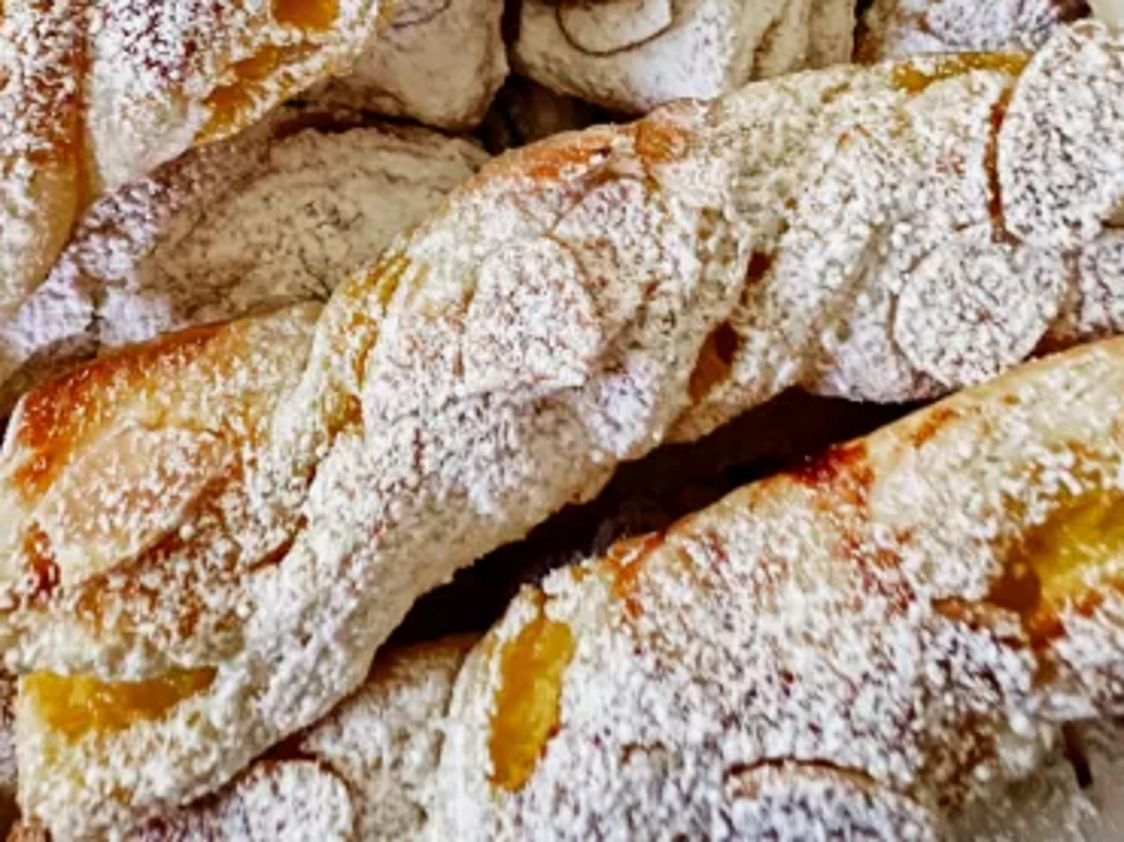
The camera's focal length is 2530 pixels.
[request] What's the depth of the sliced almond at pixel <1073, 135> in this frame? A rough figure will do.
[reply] 21 centimeters
